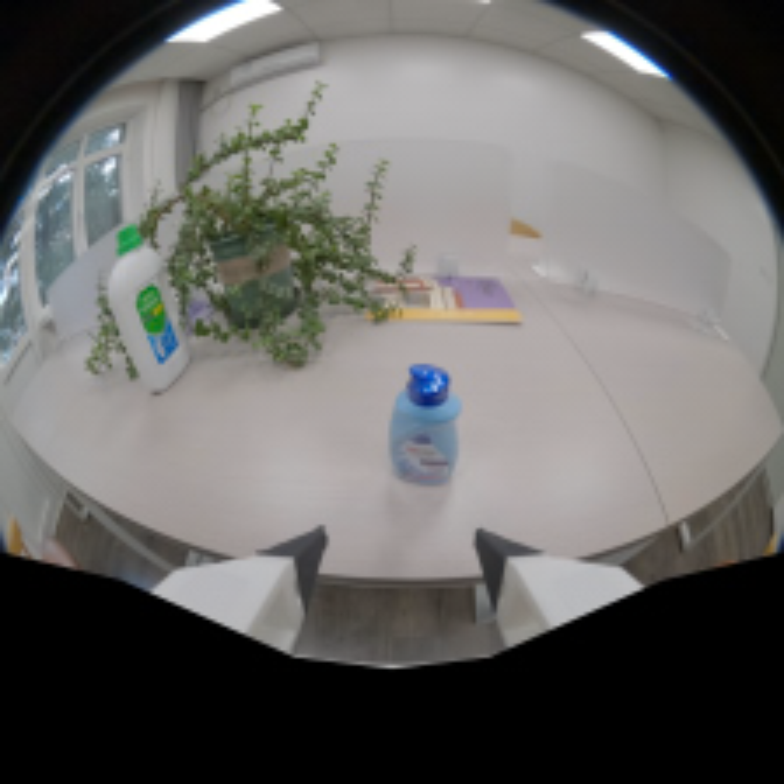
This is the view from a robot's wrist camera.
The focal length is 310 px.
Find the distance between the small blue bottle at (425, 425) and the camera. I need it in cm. about 20.5 centimeters
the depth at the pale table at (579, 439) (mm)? about 280 millimeters
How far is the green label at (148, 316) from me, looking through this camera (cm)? about 31.0 centimeters
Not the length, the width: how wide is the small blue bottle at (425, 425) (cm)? about 4.5 centimeters
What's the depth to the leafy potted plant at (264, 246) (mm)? about 372 millimeters
